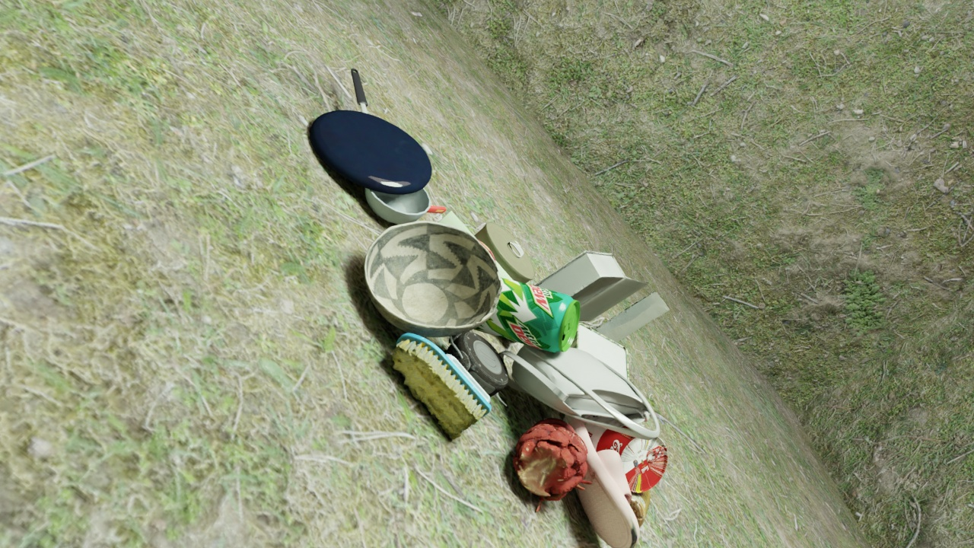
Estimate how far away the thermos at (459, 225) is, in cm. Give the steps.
Edges: (454, 212), (446, 348)
Actual size across the view ≈ 21.9 cm
Size in pixels = sqrt((454 - 446)^2 + (348 - 212)^2) = 136 px
Focal length ≈ 700 px
Depth = focal length * actual size / size in pixels = 700 * 21.9 / 136 = 112.7 cm
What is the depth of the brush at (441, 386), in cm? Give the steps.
Edges: (400, 336), (474, 424)
Actual size across the view ≈ 13.6 cm
Size in pixels = sqrt((474 - 400)^2 + (424 - 336)^2) = 115 px
Depth = focal length * actual size / size in pixels = 700 * 13.6 / 115 = 82.8 cm
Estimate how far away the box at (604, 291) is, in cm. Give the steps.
Edges: (568, 263), (641, 327)
Actual size across the view ≈ 20.0 cm
Size in pixels = sqrt((641 - 568)^2 + (327 - 263)^2) = 97 px
Depth = focal length * actual size / size in pixels = 700 * 20.0 / 97 = 144.3 cm
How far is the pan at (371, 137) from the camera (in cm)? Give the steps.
Edges: (351, 74), (431, 169)
Actual size across the view ≈ 20.3 cm
Size in pixels = sqrt((431 - 351)^2 + (169 - 74)^2) = 124 px
Depth = focal length * actual size / size in pixels = 700 * 20.3 / 124 = 114.6 cm
